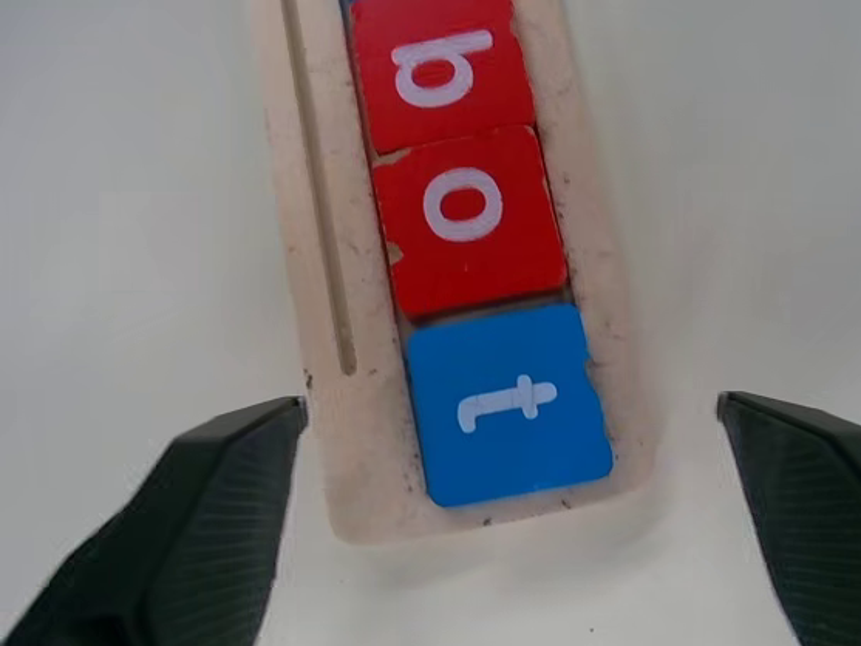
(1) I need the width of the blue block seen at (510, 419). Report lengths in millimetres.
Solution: I'd estimate 30 mm.
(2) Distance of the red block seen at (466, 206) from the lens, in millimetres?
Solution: About 110 mm from the camera.
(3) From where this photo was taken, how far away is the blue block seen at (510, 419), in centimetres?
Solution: The depth is 10.3 cm.
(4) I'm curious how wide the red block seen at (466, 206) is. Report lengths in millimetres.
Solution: 31 mm
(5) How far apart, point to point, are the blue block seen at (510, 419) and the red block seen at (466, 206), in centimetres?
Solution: Approximately 3.9 cm.
